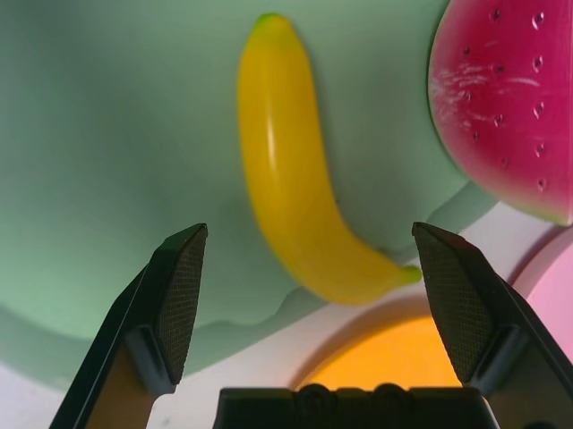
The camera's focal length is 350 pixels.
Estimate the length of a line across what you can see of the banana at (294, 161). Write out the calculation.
Actual span: about 13.4 cm
Edge pixels: (241, 59), (367, 302)
Span in pixels = sqrt((367 - 241)^2 + (302 - 59)^2) = 274 px
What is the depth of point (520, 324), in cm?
7.6
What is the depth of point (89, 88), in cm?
13.6
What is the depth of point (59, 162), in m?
0.140
